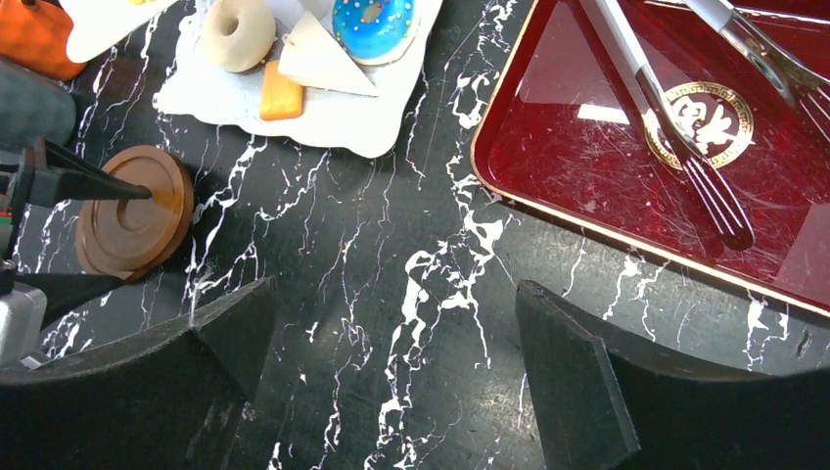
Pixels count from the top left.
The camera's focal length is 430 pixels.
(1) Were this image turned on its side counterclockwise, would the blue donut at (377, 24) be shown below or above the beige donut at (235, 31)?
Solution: above
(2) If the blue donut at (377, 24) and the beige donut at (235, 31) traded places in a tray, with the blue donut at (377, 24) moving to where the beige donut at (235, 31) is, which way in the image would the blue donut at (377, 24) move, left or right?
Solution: left
